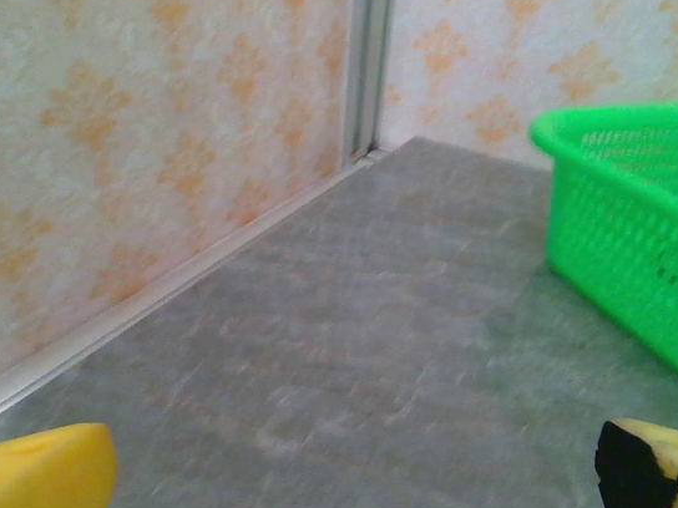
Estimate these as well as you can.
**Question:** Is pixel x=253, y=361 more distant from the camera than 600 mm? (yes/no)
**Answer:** no

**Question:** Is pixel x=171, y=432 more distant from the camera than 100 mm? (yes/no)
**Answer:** yes

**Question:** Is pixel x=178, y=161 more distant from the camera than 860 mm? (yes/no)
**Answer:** no

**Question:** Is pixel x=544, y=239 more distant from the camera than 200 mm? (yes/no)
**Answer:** yes

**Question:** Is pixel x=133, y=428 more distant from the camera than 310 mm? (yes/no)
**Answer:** no

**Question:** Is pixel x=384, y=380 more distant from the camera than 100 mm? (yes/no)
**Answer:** yes

